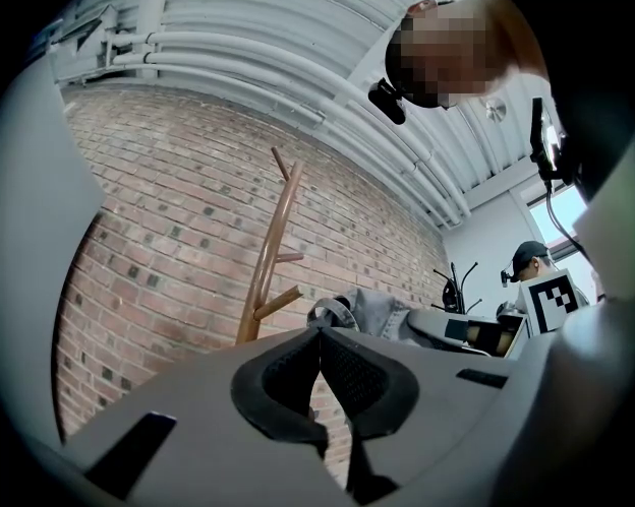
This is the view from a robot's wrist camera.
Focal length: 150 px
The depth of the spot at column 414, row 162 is 42.3 inches.
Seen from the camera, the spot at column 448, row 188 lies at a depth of 44.1 inches.
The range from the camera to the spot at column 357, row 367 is 2.7 inches.
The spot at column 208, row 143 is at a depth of 21.8 inches.
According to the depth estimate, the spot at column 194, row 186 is 18.7 inches from the camera.
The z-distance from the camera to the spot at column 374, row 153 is 41.8 inches.
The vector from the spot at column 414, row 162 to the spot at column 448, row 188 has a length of 17.0 inches.
